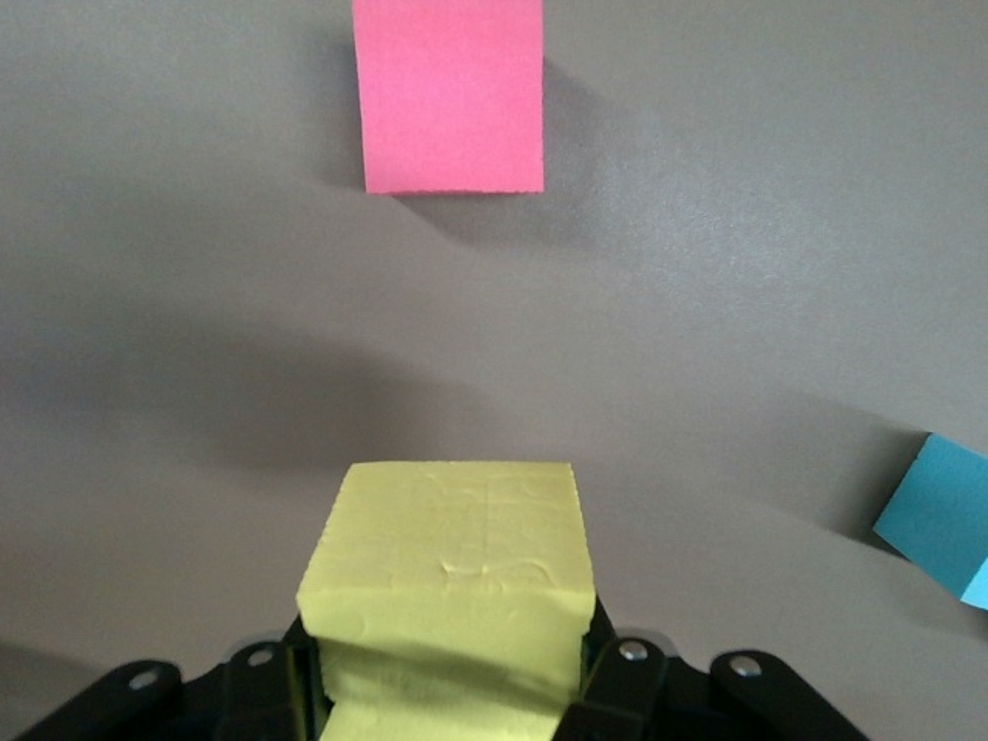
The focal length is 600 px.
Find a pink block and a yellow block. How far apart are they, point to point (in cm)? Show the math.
Pink block: at (448, 68), depth ≈ 19.1 cm
Yellow block: at (448, 587), depth ≈ 11.5 cm
Difference across the image ≈ 13.9 cm
Depth difference = 19.1 − 11.5 = 7.6 cm
Straight-line distance = √(difference across the image² + depth difference²) = √(13.9² + 7.6²) = 15.8 cm
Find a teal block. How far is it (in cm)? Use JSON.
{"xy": [934, 517], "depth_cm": 27.8}
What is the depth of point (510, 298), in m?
0.267
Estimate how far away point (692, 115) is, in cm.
25.0
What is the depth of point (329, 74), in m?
0.240
